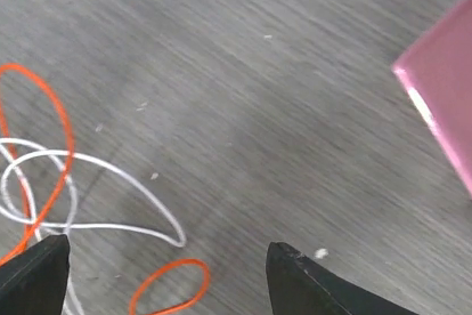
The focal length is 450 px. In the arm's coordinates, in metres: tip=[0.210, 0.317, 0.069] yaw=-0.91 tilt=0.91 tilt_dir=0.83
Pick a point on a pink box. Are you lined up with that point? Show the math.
Pink box: at (466, 74)
Where the gripper would land if lowered straight down: (191, 241)
Offset right in the picture ≈ 0.093 m
Offset up in the picture ≈ 0.057 m
Picture right, in the arm's axes = (cos(yaw), sin(yaw)) = (cos(-0.91), sin(-0.91)) = (0.614, -0.790)
Picture up, in the arm's axes = (-sin(yaw), cos(yaw)) = (0.790, 0.614)
Move = offset right × picture right + offset up × picture up = 0.093 × (0.614, -0.790) + 0.057 × (0.790, 0.614) = (0.102, -0.038) m
Target = tip + move = (0.210, 0.317) + (0.102, -0.038) = (0.312, 0.279) m
Length of the move = √(0.102² + (-0.038)²) = 0.109 m
Lined up (within 0.02 m)? 0.109 ≥ 0.02, so no
